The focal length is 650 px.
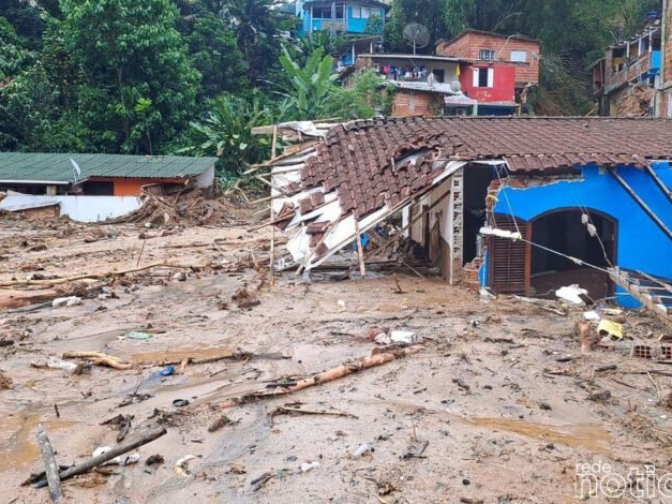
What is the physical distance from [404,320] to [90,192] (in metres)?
19.0

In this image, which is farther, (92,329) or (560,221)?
(560,221)

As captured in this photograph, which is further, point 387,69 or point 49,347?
point 387,69

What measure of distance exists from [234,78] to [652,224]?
29.4 metres

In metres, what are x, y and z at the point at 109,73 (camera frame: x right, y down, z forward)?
(-11.21, -8.85, 31.93)

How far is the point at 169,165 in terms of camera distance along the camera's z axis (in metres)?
26.1

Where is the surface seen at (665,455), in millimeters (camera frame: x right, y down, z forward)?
(2765, 1708, 5529)

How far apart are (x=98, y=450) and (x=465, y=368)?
4.18 metres

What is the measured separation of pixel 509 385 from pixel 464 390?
1.82 ft

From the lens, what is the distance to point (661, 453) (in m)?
5.57

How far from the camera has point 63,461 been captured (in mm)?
5639

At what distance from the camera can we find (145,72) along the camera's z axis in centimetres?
3150

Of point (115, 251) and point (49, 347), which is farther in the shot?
point (115, 251)

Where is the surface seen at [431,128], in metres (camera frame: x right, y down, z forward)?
(2.12, -2.76, 14.52)

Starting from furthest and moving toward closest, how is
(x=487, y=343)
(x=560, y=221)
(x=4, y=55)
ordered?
(x=4, y=55) > (x=560, y=221) > (x=487, y=343)

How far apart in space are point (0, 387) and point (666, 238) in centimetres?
1154

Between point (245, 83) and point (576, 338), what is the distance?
31.5 meters

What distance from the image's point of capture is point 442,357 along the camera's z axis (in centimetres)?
814

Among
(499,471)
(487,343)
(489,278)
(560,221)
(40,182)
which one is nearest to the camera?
(499,471)

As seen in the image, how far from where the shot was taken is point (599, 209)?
1237 centimetres

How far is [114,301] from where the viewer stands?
11.8 meters

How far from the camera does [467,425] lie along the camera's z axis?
621 cm

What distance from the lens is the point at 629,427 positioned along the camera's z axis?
20.1 ft
